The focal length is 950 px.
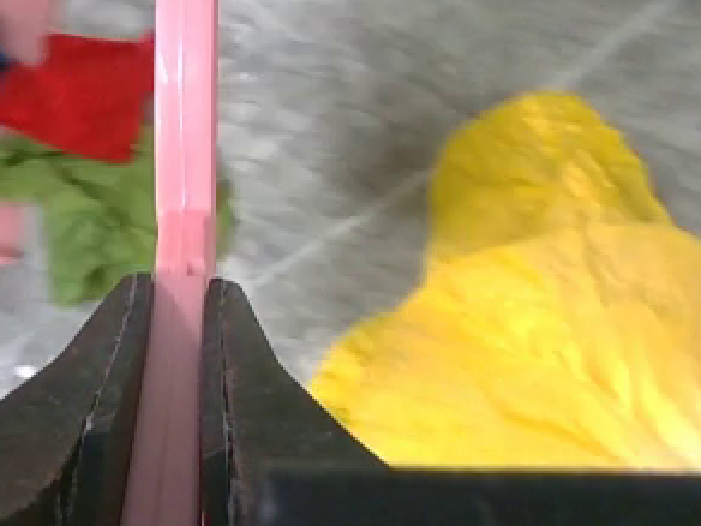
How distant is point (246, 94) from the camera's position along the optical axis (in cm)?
34.8

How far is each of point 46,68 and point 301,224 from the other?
112mm

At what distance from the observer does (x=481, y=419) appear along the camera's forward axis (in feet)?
0.861

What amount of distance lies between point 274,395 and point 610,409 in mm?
187

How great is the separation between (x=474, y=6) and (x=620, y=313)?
0.129 meters

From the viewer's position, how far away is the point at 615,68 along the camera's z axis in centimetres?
33.4

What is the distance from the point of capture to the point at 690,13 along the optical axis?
0.328 metres

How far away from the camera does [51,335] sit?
1.232 feet

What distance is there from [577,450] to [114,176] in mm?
193

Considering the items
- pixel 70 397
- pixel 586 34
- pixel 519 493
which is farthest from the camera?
pixel 586 34

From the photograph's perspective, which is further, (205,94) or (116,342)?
(205,94)

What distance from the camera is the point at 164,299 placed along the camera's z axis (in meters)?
0.128

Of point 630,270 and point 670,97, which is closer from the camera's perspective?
point 630,270

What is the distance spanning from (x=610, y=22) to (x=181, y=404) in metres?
0.278

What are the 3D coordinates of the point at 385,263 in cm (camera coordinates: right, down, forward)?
(1.2, 0.0, 35.6)

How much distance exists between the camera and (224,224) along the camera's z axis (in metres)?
0.358

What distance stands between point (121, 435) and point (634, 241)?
0.659ft

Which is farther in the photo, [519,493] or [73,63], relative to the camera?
[73,63]

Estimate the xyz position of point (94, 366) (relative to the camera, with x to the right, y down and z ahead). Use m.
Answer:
(-0.027, 0.011, 0.100)

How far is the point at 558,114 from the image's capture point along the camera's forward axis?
31.1 cm

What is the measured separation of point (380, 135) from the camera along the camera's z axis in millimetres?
346

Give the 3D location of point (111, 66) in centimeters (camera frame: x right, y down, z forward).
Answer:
(-8.9, -7.3, 33.9)

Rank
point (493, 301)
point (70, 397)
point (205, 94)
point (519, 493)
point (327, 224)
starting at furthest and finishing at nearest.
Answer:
point (327, 224)
point (493, 301)
point (205, 94)
point (70, 397)
point (519, 493)
